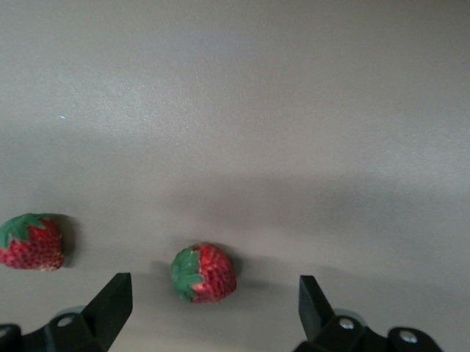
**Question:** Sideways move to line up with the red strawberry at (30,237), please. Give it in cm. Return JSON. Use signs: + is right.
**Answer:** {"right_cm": -9.9}

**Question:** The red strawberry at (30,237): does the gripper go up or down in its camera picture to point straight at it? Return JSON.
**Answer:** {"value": "up"}

